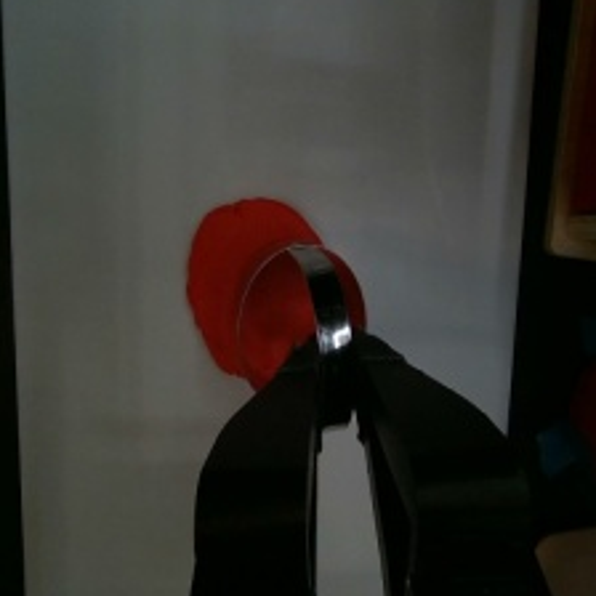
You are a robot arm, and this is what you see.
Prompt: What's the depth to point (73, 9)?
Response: 20.9cm.

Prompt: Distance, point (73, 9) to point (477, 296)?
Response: 24.4cm.

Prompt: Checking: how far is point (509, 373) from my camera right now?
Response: 24.9cm.

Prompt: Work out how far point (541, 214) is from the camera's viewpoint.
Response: 24.2cm.

